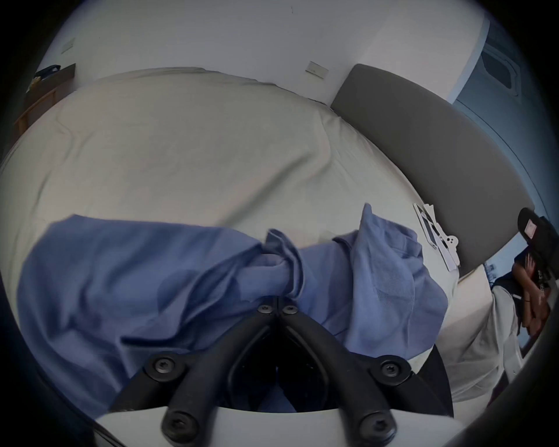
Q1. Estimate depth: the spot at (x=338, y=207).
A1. approximately 23.2 centimeters

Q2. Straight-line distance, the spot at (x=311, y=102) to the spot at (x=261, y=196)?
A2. approximately 107.8 centimeters

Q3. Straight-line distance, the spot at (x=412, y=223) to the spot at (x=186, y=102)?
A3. approximately 64.3 centimeters

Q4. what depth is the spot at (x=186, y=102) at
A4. approximately 27.8 centimeters

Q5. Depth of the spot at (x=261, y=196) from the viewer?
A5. approximately 18.4 centimeters

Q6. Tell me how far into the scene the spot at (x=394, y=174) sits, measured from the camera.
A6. approximately 57.3 centimeters

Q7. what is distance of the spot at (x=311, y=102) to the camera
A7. approximately 89.6 centimeters

